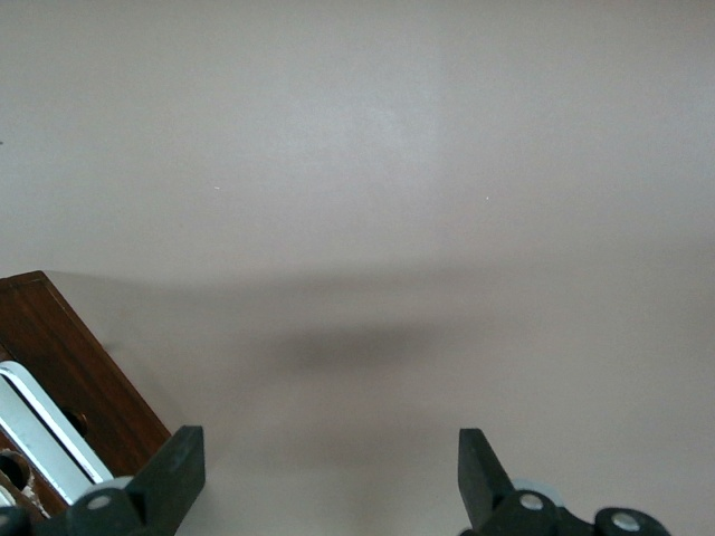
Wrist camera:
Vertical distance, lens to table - 54.6 centimetres
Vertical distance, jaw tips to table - 39.8 centimetres
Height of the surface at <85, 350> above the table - 3.4 centimetres
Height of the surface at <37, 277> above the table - 1.6 centimetres
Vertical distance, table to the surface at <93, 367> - 4.1 centimetres
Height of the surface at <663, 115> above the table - 0.0 centimetres
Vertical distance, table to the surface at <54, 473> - 18.7 centimetres
